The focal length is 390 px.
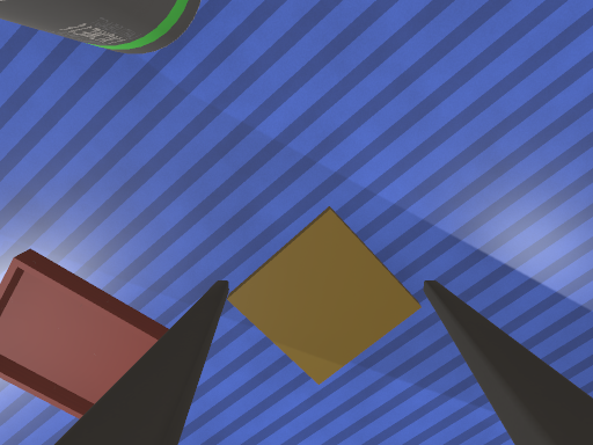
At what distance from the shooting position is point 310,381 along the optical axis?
0.837ft

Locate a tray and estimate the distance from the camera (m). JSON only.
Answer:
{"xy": [66, 334], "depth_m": 0.244}

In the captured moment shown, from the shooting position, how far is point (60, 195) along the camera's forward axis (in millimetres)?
221

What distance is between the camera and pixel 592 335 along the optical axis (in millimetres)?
243

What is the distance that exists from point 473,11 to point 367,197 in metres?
0.10

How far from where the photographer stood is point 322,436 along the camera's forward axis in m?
0.27

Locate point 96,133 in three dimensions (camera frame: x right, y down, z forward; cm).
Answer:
(-10.8, -4.8, 21.1)

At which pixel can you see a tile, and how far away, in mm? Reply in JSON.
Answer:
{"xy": [323, 297], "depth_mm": 230}

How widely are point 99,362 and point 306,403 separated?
13.6cm

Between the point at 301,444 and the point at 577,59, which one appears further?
the point at 301,444

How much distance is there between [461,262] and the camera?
23.0cm

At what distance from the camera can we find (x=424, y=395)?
25.7 cm

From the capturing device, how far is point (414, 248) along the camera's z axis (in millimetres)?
228

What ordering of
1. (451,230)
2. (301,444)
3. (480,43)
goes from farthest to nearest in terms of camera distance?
(301,444) → (451,230) → (480,43)

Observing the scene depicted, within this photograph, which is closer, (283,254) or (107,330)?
(283,254)

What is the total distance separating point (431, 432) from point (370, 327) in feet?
0.32

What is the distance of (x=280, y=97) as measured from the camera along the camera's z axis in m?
0.20

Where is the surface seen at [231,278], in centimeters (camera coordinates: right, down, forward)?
(-3.9, 3.4, 23.5)

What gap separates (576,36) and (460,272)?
0.440 feet
